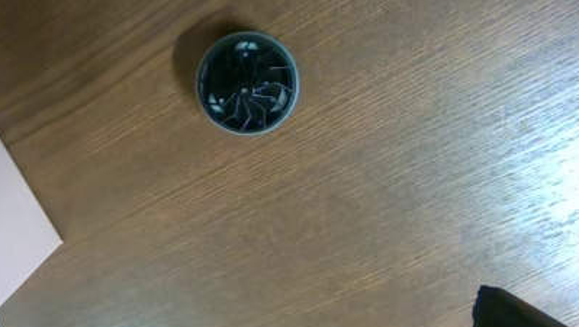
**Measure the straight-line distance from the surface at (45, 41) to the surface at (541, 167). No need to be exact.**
28 cm

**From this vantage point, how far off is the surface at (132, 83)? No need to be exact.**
26 cm

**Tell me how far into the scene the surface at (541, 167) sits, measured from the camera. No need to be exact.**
27 cm

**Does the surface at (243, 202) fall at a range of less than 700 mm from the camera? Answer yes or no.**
yes

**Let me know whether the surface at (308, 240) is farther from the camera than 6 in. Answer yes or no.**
yes

